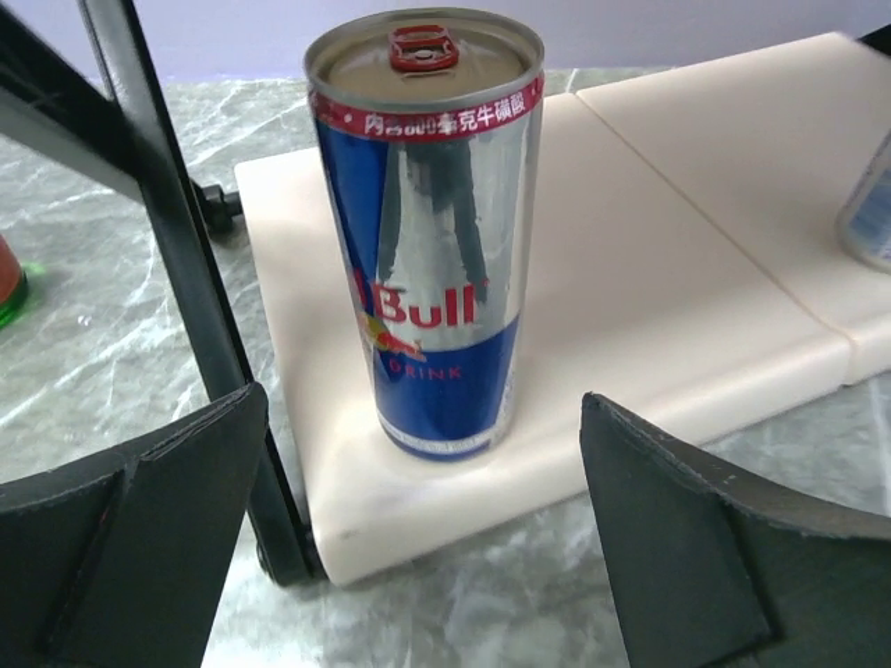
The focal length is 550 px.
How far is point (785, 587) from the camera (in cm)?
5.9
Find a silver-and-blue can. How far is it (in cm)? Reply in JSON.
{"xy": [426, 237], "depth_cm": 12.2}
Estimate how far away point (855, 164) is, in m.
0.31
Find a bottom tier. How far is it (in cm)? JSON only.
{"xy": [655, 265], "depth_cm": 26.4}
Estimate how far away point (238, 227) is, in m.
0.33
